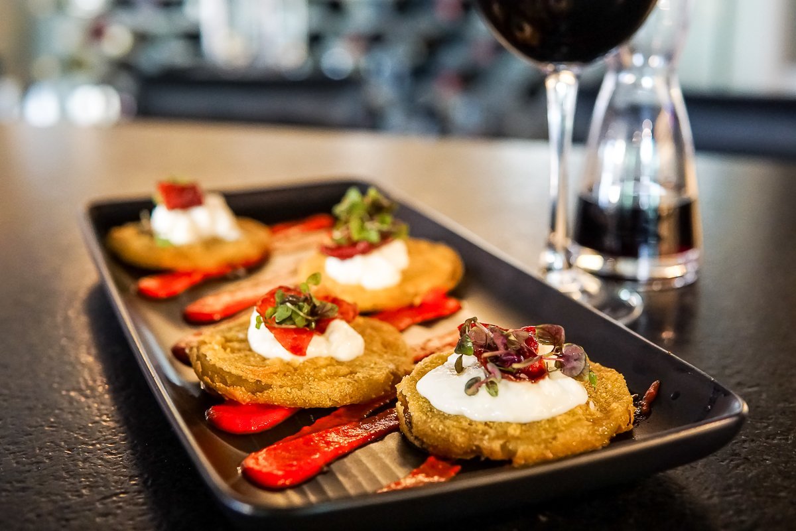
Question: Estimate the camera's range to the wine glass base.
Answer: 56.0 cm

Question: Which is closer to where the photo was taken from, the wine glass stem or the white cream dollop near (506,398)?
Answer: the white cream dollop

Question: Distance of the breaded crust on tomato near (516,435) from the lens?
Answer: 39.4 cm

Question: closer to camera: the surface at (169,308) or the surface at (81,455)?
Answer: the surface at (81,455)

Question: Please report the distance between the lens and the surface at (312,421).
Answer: 43.7 cm

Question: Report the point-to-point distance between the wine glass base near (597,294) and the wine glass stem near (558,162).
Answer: 6.0 cm

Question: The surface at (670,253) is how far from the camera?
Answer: 57.7 cm

